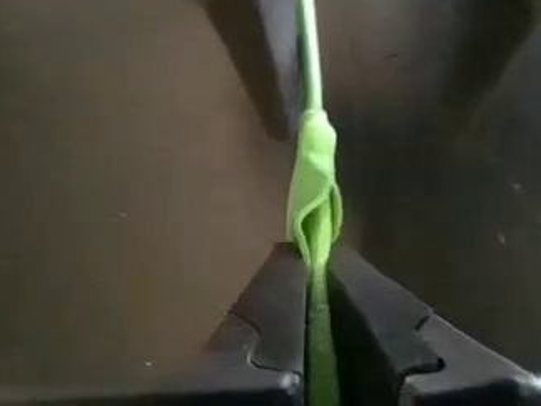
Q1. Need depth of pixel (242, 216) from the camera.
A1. Close to 17.3cm.

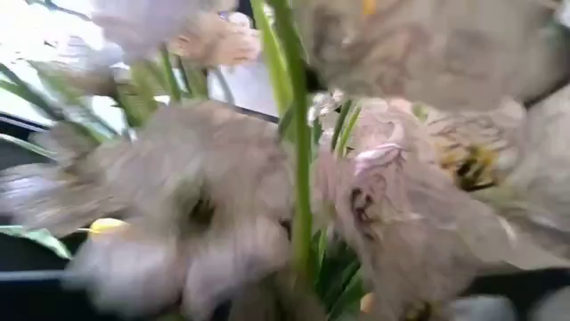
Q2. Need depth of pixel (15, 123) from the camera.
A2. Close to 43.9cm.

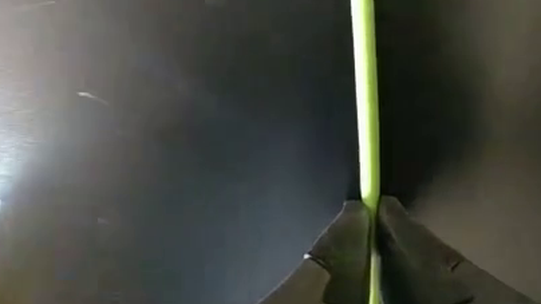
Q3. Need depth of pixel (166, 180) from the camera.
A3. Close to 10.4cm.

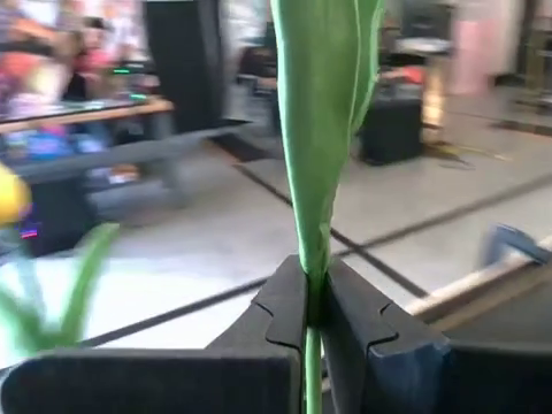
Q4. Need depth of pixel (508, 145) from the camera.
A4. Close to 396.0cm.

